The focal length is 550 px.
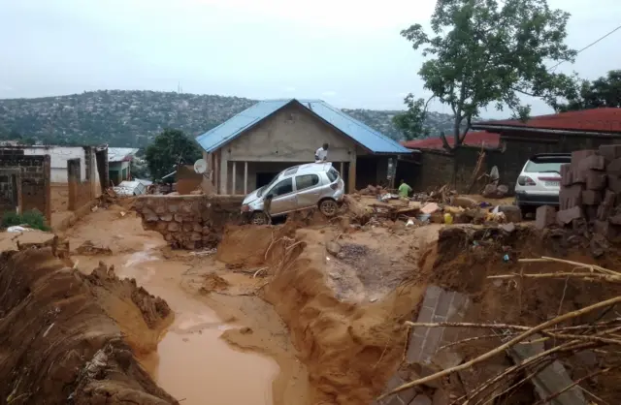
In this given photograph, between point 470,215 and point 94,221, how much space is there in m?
16.5

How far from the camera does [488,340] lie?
6848 mm

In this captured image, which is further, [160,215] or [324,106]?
[324,106]

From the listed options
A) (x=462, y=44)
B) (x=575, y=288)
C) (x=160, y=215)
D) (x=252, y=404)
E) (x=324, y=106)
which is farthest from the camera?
(x=324, y=106)

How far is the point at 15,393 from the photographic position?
7.44m

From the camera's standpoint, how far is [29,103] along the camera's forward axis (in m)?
79.2

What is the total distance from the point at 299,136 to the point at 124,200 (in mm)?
10646

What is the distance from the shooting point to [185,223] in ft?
56.8

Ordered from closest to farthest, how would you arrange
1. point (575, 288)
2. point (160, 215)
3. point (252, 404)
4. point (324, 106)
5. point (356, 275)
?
point (575, 288)
point (252, 404)
point (356, 275)
point (160, 215)
point (324, 106)

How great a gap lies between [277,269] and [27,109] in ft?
242

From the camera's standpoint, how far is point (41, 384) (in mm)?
7020

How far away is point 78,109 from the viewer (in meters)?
74.6

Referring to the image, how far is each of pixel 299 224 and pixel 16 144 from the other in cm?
2010

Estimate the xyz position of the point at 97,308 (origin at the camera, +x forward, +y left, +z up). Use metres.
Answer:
(8.53, 3.31, -1.65)

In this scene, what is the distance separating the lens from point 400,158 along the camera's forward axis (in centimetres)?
2527

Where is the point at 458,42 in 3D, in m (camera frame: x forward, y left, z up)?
(20.69, -5.58, 6.06)

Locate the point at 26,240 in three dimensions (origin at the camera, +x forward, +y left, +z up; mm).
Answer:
(12195, 6311, -852)

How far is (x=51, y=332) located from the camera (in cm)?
803

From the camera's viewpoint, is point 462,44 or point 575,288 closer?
point 575,288

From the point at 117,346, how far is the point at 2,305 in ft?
12.6

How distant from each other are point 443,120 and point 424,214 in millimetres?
46444

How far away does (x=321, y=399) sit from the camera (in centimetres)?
862

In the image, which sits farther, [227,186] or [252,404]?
[227,186]
